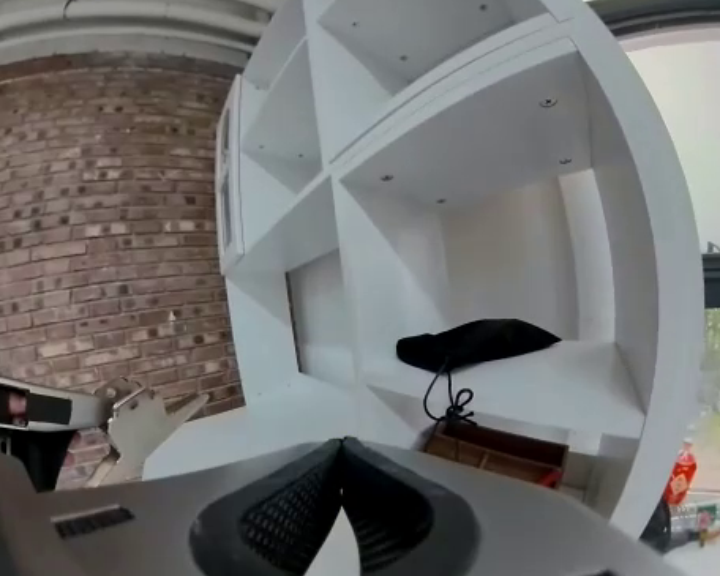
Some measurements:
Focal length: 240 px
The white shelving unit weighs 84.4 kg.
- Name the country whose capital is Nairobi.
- Kenya
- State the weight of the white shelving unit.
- The white shelving unit weighs 84.4 kg.
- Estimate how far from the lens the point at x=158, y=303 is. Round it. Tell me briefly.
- Close to 72cm.
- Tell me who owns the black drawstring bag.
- Can't tell from the photo.
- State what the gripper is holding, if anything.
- The gripper isn't holding anything.
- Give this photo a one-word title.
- Shelving
